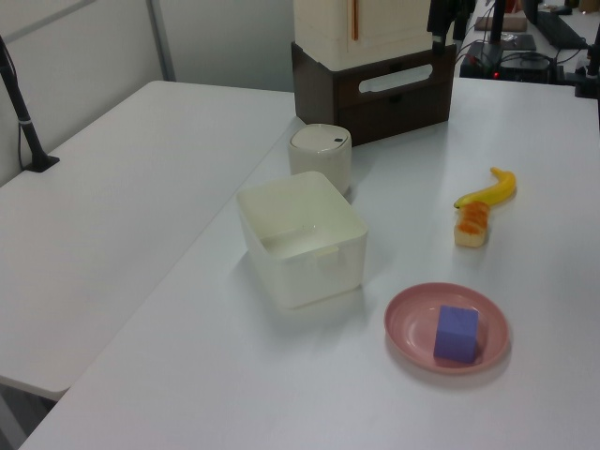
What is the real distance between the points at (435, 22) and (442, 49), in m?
0.048
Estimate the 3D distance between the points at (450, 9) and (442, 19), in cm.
3.7
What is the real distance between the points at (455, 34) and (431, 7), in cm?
13.7
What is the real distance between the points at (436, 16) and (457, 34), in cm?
13.1
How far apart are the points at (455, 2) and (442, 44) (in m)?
0.072
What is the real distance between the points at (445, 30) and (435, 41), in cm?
2.5
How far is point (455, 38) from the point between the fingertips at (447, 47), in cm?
4.5
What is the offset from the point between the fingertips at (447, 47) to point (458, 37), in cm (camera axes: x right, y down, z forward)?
2.7, -2.7, 2.3
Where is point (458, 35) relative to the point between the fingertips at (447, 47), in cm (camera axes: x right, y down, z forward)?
2.7, -3.0, 2.2
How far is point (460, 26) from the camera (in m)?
1.071
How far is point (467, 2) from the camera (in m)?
1.019
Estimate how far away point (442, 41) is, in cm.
100.8
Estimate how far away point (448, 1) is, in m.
0.974
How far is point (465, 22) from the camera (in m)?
1.061
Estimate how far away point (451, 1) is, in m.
0.976
